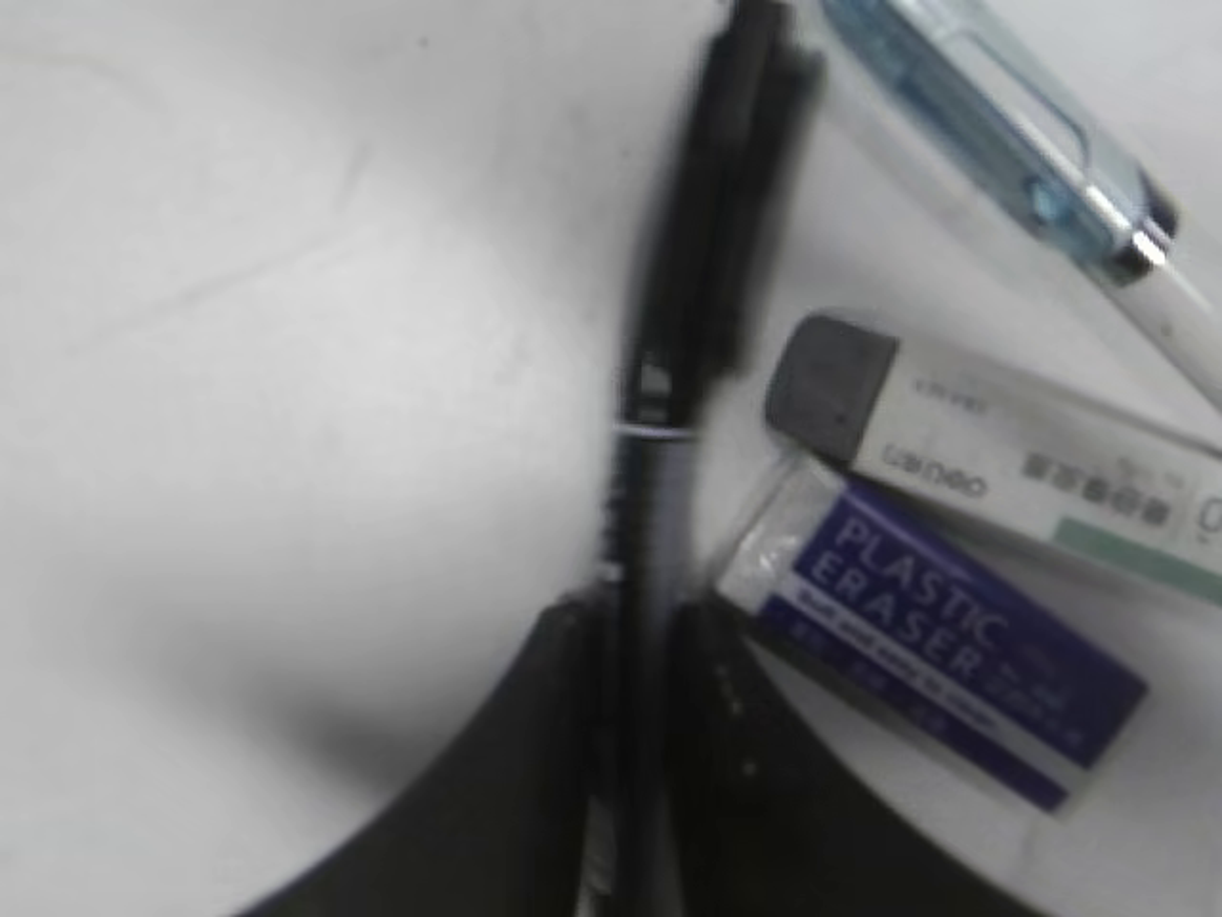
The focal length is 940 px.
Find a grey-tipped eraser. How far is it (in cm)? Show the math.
Position in the image: (993, 449)
Opposite edges: (985, 521), (1040, 379)
Size in the image = sqrt((1040 - 985)^2 + (521 - 379)^2) = 152 px
Physical size: about 1.7 cm
Distance from the camera = focal length * physical size / size in the image = 940 * 1.7 / 152 = 10.5 cm
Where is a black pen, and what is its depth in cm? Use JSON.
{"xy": [692, 287], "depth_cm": 10.9}
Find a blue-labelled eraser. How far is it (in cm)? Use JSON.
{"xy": [936, 631], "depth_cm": 10.4}
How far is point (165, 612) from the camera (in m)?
0.120
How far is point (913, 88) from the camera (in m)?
0.106
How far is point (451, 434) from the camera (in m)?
0.115
